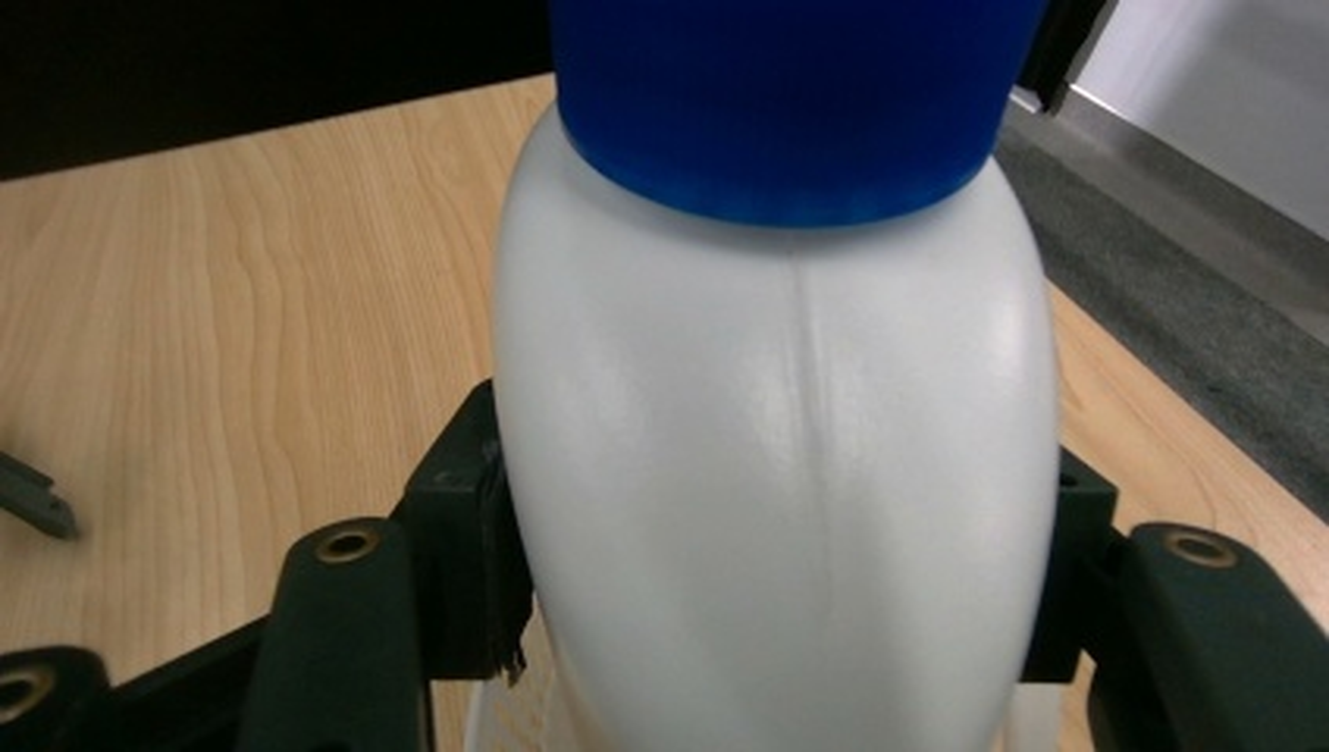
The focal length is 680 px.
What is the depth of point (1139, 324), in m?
1.148
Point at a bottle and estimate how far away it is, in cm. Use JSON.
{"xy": [785, 437], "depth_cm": 5.8}
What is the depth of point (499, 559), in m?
0.074
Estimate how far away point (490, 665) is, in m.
0.074
